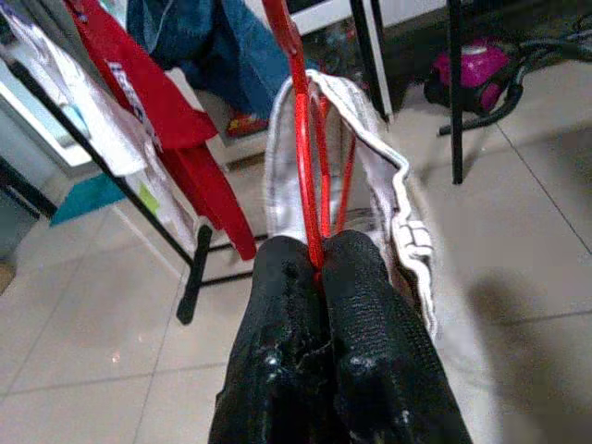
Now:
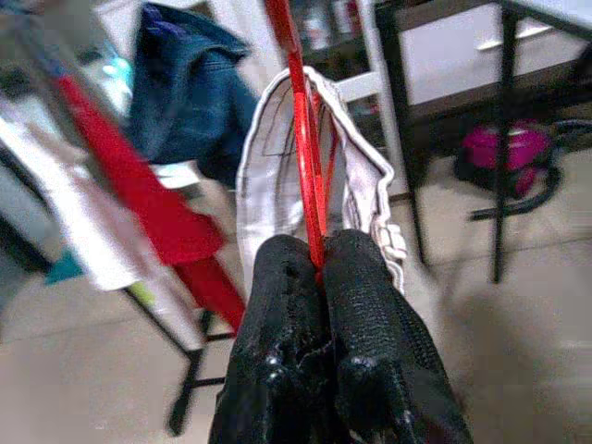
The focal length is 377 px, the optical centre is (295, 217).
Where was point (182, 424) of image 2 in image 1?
[189, 315]
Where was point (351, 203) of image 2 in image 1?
moved
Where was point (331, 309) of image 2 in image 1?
on the gripper
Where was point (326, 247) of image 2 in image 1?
on the gripper
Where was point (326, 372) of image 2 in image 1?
on the gripper
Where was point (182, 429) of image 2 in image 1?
[189, 319]
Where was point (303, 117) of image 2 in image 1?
on the gripper
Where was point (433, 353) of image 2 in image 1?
on the gripper
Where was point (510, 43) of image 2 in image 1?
out of view
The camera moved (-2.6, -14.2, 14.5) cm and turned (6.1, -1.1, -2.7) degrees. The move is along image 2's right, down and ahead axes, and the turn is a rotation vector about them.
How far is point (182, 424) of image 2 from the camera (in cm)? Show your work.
Same point in image 1: (189, 315)
Lens distortion: small
Corrected for the turn = (189, 315) rotated by (-6.1, 1.1, 2.7) degrees = (188, 353)
Disparity in y = 353 - 424 = -71 px
Pixels from centre = 353 - 217 = 136 px
Depth = (focal length * move down - pixels from centre * move ahead) / disparity = (377 * (-14.2) - 136 * 14.5) / (-71) = (-5353.4 - 1972) / (-71) = -7325.4 / (-71) = 103.2 cm
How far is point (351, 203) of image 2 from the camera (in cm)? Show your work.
Same point in image 1: it moved, so can't triangulate
Estimated depth ≈ 14.0 cm
